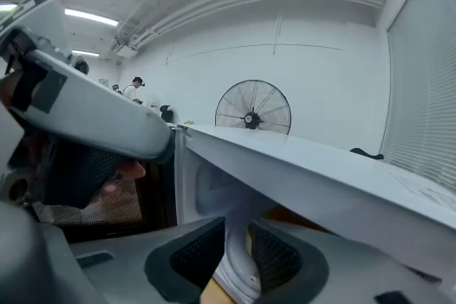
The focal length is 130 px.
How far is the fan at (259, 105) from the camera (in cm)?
132.4
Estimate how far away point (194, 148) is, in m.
0.166
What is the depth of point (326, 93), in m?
1.250
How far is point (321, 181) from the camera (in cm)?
6.3
